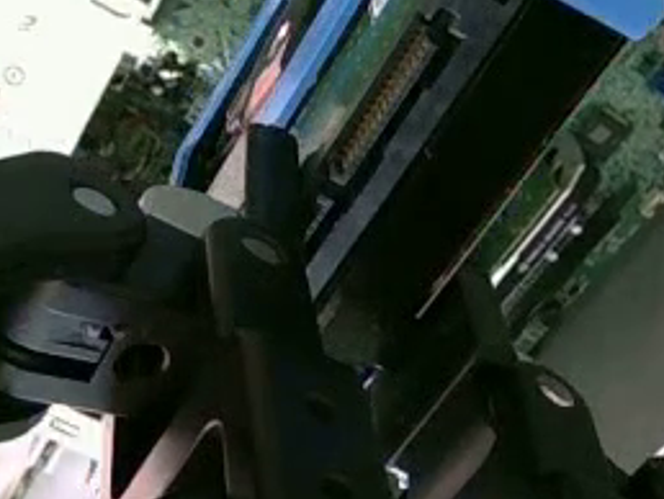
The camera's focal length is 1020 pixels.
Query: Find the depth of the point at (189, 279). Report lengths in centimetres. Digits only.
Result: 11.5
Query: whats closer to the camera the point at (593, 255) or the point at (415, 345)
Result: point at (415, 345)
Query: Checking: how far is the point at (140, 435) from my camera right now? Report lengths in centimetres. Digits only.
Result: 11.0
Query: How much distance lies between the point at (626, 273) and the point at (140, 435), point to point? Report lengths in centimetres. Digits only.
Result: 41.4
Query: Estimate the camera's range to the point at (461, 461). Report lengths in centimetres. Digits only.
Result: 12.2
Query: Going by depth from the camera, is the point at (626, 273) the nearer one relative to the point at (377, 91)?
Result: No
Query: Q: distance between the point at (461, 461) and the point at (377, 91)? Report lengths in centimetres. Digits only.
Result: 4.9
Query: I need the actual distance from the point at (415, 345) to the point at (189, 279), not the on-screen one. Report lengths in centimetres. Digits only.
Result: 3.7
